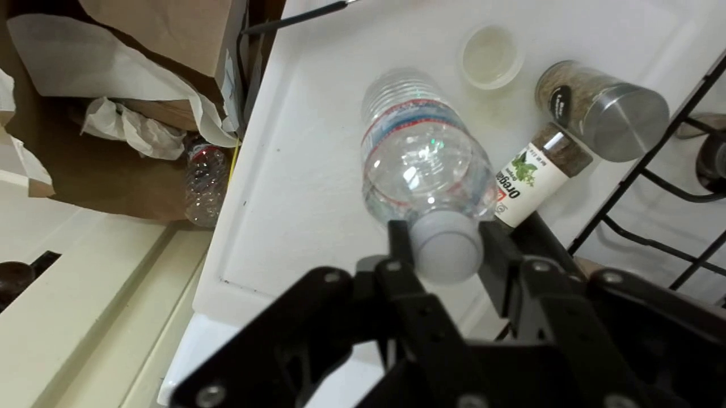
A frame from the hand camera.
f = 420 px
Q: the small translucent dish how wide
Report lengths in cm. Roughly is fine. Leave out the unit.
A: 4
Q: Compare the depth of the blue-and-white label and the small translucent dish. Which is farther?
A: small translucent dish
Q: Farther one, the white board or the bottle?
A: white board
